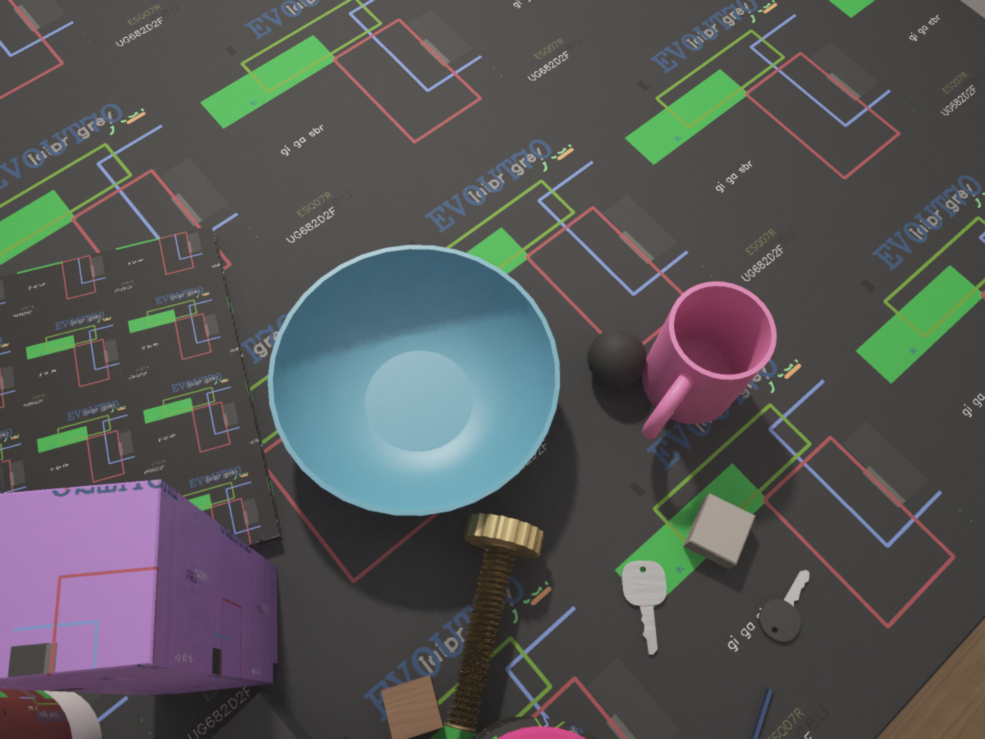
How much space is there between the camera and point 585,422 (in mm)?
572

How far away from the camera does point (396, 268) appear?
1.857 ft

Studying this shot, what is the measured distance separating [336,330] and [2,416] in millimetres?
224

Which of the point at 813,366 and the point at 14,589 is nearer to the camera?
the point at 14,589

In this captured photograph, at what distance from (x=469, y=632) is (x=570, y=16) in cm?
50.8

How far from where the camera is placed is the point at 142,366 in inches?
22.22

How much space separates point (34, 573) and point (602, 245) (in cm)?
43.7

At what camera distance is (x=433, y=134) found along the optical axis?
25.91 inches

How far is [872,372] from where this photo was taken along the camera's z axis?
0.592 m

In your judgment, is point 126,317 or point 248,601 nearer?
point 248,601

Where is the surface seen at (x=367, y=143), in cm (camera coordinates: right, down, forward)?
(-9.8, -17.6, 65.3)

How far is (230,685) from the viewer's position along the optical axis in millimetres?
471

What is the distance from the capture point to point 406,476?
0.544 metres

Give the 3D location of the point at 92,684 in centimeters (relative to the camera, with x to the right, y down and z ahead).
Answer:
(-17.2, 13.5, 36.0)

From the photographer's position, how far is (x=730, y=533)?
1.730ft

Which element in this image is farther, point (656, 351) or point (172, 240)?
point (172, 240)

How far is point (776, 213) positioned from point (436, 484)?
1.097 feet

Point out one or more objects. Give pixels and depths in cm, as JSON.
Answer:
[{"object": "block", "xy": [412, 708], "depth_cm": 47.4}, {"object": "bolt", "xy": [487, 603], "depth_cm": 49.6}]
